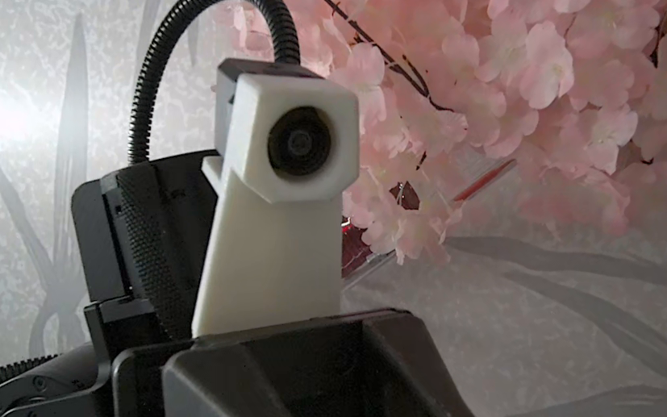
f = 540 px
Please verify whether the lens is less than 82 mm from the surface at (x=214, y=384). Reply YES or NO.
NO
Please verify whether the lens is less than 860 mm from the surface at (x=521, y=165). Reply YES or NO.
YES
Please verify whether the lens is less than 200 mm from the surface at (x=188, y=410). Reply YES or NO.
YES
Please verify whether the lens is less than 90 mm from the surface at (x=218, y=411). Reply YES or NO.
NO
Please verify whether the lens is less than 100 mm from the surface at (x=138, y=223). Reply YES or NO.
NO
